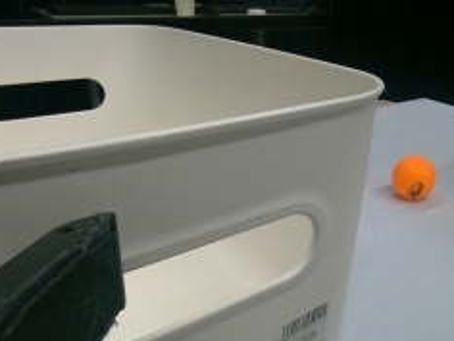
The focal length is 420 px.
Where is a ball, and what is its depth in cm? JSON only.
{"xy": [414, 178], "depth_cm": 38.8}
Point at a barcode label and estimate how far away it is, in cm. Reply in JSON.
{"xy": [302, 340], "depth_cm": 19.4}
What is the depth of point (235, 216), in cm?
13.9
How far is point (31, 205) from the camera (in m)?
0.10
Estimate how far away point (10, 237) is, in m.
0.10
